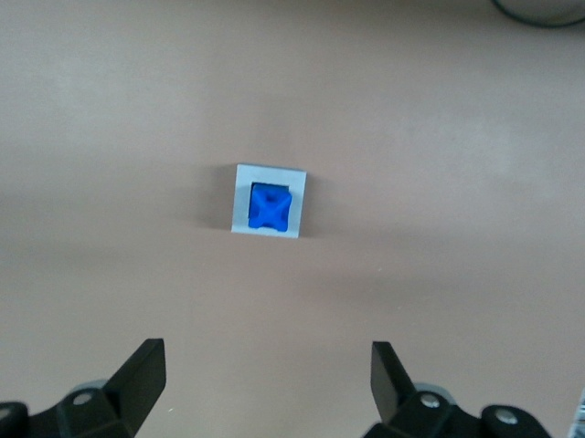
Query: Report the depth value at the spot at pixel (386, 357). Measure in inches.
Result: 4.9 in
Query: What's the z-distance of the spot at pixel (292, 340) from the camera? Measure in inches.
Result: 23.5 in
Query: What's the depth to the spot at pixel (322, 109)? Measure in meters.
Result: 0.530 m
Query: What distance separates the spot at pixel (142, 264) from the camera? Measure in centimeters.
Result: 54.7 cm
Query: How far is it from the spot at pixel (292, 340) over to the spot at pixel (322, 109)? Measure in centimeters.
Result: 38.1 cm
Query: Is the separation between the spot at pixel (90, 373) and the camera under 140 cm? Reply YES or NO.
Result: YES
